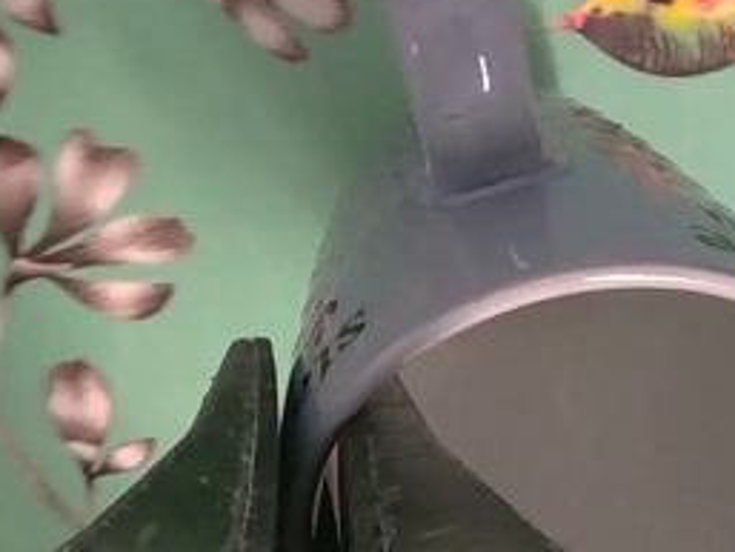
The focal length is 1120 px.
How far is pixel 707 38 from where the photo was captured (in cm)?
20.6

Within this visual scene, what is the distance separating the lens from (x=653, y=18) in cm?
20.3

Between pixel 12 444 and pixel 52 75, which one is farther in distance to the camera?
pixel 12 444

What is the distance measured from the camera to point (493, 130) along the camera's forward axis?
0.126 meters

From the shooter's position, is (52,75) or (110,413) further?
(110,413)

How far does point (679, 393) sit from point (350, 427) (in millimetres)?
62

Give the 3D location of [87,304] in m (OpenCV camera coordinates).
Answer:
(-0.055, 0.005, 0.216)

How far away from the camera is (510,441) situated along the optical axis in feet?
0.534

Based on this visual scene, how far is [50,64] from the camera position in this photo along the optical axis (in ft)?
0.633

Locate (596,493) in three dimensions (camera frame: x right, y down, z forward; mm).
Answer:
(32, 30, 160)

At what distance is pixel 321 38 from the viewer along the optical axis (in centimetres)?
19.7

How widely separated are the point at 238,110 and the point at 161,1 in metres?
0.024

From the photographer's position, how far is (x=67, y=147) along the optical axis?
0.657 feet

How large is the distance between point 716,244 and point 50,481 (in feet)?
0.538

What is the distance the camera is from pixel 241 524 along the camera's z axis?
8.6cm

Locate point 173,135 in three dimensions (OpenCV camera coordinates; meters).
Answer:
(-0.036, -0.026, 0.202)

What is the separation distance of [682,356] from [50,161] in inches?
4.56

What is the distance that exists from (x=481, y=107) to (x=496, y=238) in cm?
1.7

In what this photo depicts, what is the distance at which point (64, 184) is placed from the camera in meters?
0.204

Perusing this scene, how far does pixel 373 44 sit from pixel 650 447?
8.6cm
